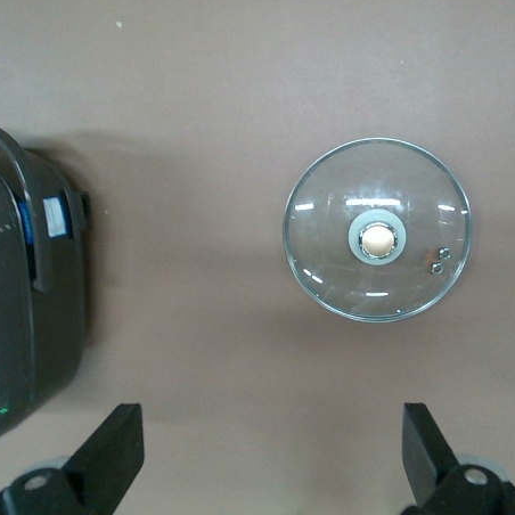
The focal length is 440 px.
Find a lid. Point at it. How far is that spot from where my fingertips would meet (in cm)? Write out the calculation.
Where the fingertips would meet: pixel (274, 413), depth ≈ 16.4 cm
Lid: pixel (377, 230), depth ≈ 54.2 cm
Ahead = object depth - fingertip depth = 54.2 - 16.4 = 37.8 cm
Right of the fingertips ≈ 10.3 cm
Down from the fingertips ≈ -8.2 cm
Distance = sqrt(ahead^2 + right^2 + down^2) = sqrt(37.8^2 + 10.3^2 + (-8.2)^2) = 40.0 cm
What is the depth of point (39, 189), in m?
0.491
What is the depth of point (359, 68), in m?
0.529
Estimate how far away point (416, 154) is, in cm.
54.2
